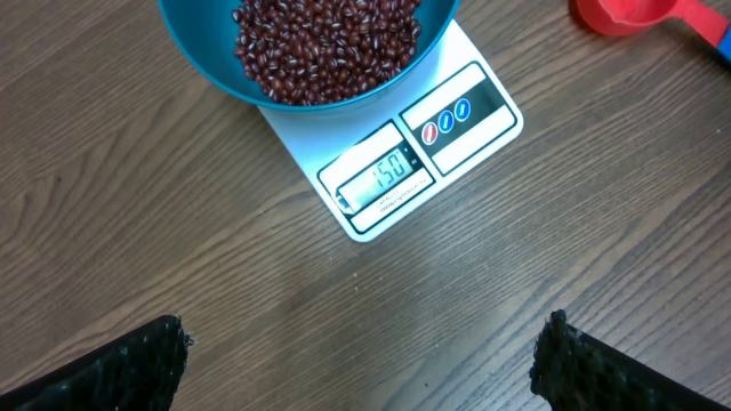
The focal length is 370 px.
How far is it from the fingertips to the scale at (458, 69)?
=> That's about 224 mm.
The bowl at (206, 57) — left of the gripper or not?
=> yes
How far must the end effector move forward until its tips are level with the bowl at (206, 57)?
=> 157 mm ahead.
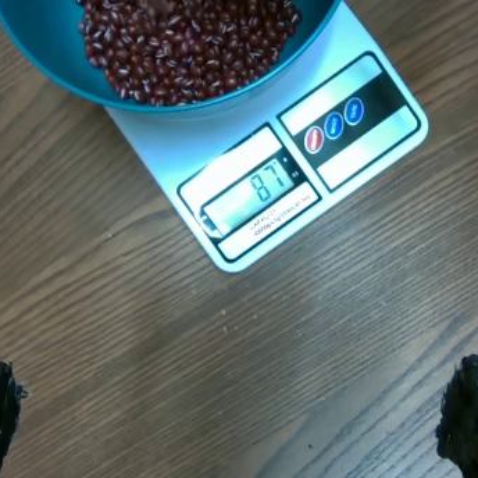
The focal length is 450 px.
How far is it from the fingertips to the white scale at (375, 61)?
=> That's about 229 mm.
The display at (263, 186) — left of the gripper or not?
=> no
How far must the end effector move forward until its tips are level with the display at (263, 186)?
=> 180 mm ahead.
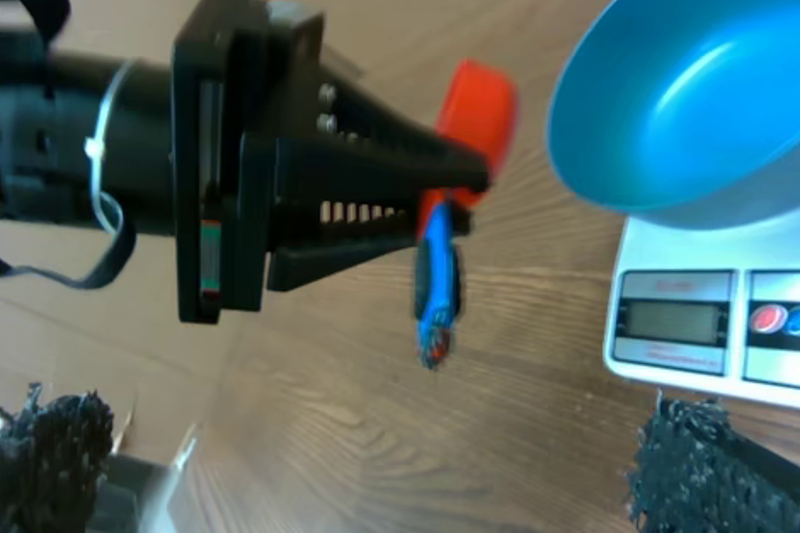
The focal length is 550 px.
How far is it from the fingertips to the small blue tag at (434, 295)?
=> That's about 56 mm.
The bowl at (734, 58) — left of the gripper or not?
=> no
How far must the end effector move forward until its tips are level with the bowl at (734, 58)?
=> 259 mm ahead.
